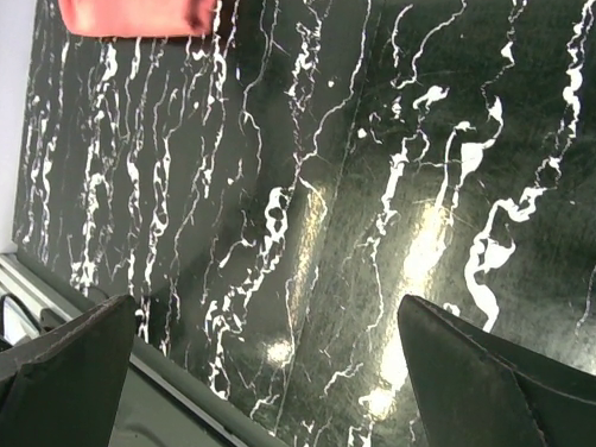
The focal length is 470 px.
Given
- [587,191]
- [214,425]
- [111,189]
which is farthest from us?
[111,189]

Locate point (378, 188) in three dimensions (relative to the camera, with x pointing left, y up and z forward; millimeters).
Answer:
(-56, 24, 331)

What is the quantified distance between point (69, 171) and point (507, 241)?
0.547 metres

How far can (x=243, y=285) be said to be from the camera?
0.408 metres

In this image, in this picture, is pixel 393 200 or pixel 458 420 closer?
pixel 458 420

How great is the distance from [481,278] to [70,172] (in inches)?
20.98

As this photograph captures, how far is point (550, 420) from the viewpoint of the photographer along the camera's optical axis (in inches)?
2.81

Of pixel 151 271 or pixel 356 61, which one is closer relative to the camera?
pixel 356 61

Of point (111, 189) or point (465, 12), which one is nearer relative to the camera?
point (465, 12)

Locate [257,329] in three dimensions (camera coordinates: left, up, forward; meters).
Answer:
(0.036, -0.092, 0.398)

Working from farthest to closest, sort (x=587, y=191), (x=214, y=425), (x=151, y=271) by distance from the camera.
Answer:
(x=151, y=271)
(x=214, y=425)
(x=587, y=191)

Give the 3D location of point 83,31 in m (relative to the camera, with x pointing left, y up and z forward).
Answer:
(0.247, 0.221, 0.528)

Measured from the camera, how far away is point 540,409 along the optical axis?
74 millimetres

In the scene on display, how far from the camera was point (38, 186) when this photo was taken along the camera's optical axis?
0.668 metres

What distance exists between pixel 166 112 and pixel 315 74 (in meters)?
0.187

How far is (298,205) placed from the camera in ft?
1.224

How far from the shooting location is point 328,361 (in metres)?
0.353

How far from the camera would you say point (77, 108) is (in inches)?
23.45

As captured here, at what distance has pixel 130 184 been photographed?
0.519 metres

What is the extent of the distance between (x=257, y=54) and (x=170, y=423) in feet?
1.220

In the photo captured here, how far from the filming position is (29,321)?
2.137ft

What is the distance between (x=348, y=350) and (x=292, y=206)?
12.0cm

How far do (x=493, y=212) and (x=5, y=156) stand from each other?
0.744 m
